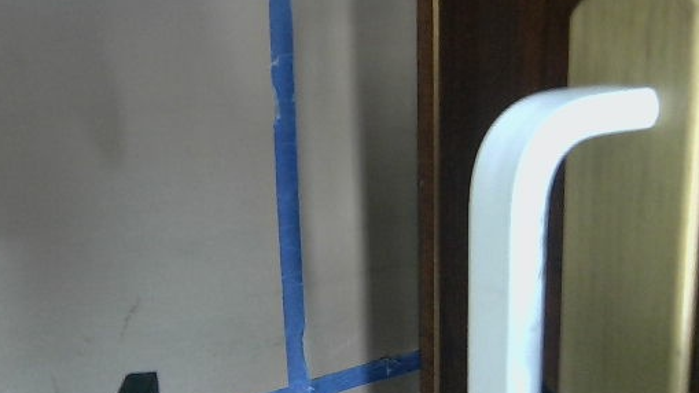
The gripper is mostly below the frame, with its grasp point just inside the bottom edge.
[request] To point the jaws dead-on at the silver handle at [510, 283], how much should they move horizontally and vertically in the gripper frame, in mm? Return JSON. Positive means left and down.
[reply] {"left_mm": -36, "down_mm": -36}
